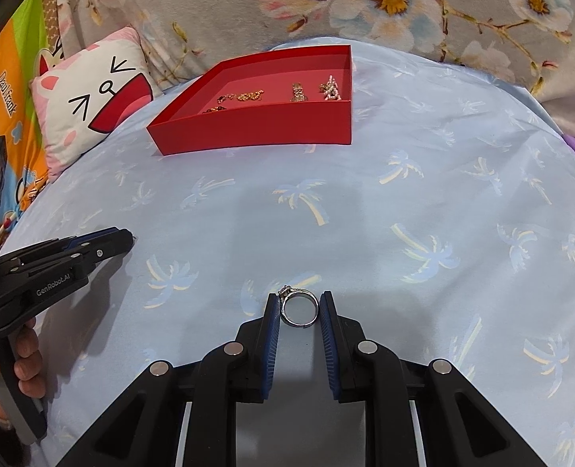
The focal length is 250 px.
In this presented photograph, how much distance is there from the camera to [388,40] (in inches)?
13.51

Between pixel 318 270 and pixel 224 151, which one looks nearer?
pixel 318 270

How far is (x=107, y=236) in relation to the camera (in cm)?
15.3

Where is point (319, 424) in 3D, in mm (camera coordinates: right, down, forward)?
(13, 86, 86)

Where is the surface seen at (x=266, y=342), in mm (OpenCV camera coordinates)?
(-8, 39, 81)

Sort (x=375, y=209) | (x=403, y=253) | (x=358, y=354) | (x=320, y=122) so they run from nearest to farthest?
(x=358, y=354) → (x=403, y=253) → (x=375, y=209) → (x=320, y=122)

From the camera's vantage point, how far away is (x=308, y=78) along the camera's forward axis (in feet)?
1.13

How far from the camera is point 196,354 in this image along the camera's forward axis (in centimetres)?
11.8

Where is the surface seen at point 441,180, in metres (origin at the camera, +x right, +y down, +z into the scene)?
(0.130, -0.046, 0.177)

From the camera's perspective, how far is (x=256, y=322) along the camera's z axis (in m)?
0.10

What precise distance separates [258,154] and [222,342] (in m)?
0.18

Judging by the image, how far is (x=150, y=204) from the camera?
0.22m

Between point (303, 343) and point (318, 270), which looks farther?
point (318, 270)

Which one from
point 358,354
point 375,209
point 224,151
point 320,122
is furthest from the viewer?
point 224,151

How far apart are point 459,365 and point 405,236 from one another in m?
0.09

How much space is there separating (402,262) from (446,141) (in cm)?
18.0

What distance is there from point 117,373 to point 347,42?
575 mm

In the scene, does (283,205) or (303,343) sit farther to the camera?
(283,205)

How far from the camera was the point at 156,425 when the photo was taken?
0.133 ft

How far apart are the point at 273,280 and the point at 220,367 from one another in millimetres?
80

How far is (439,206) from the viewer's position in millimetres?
158

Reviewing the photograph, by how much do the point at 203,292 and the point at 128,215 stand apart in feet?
0.47

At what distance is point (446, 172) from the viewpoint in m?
0.18
